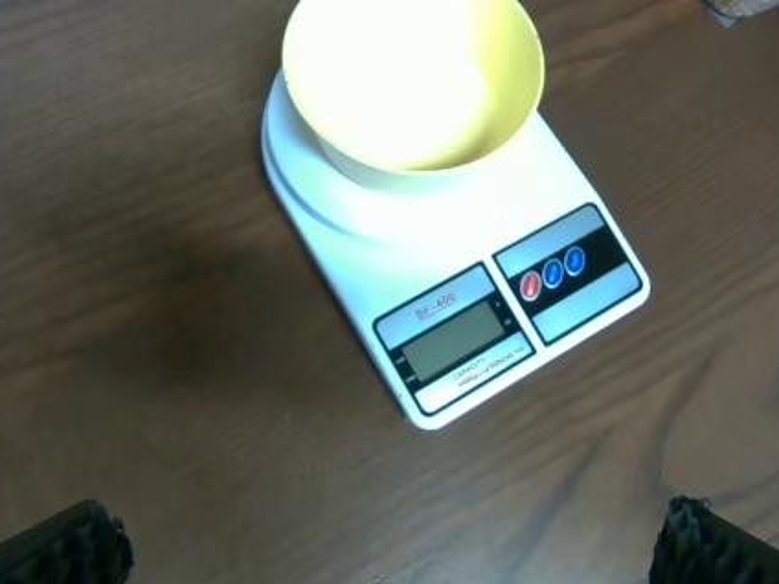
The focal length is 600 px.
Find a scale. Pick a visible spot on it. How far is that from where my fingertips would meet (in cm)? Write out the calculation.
Where the fingertips would meet: pixel (391, 542), depth ≈ 9.5 cm
Scale: pixel (484, 269), depth ≈ 31.0 cm
Forward = object depth - fingertip depth = 31.0 - 9.5 = 21.5 cm
Right of the fingertips ≈ 4.6 cm
Down from the fingertips ≈ -6.6 cm
Distance = √(forward² + right² + down²) = √(21.5² + 4.6² + (-6.6)²) = 23.0 cm
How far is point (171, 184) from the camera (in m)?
0.332
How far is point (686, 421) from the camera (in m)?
0.317
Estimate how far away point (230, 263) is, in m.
0.322
